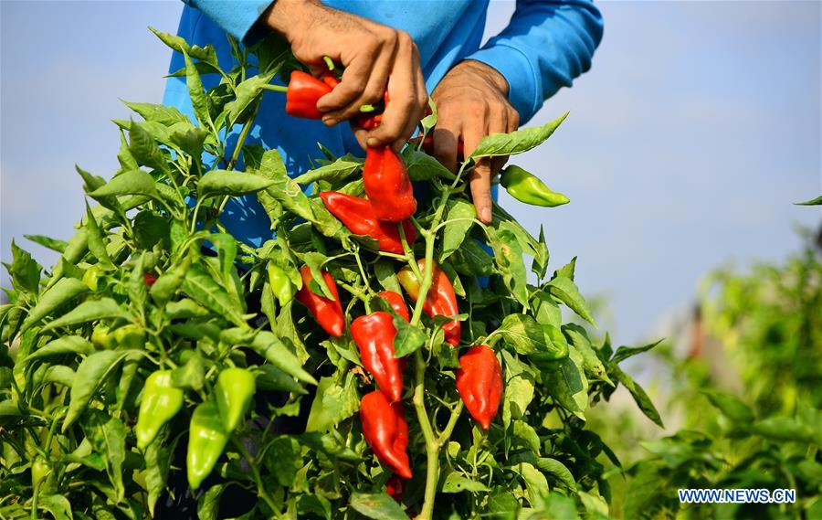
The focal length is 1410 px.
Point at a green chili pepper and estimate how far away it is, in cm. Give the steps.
Position in the image: (205, 442)
Edges: (196, 488), (212, 400)
Size in the image = sqrt((212 - 196)^2 + (488 - 400)^2) = 89 px
Actual size: about 8.1 cm
Distance from the camera = focal length * actual size / size in the image = 1410 * 8.1 / 89 = 128.3 cm
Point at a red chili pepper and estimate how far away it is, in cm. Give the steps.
Position in the image: (367, 221)
Edges: (320, 193), (409, 245)
Size in the image = sqrt((409 - 320)^2 + (245 - 193)^2) = 103 px
Actual size: about 11.1 cm
Distance from the camera = focal length * actual size / size in the image = 1410 * 11.1 / 103 = 152.0 cm
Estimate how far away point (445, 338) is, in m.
1.51
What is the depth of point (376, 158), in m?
1.50
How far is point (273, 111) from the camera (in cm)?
178.7
